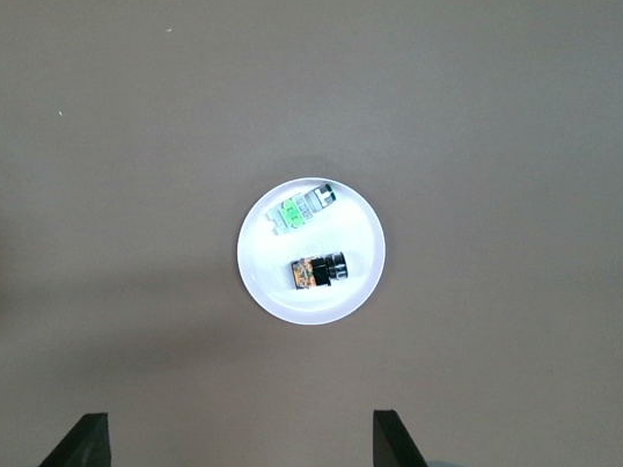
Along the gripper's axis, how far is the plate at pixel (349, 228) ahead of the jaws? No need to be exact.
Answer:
16 in forward.
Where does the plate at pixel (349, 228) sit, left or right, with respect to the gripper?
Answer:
The plate at pixel (349, 228)? right.
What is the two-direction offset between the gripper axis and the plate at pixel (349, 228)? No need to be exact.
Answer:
It's 5 in right and 2 in up in the gripper's frame.
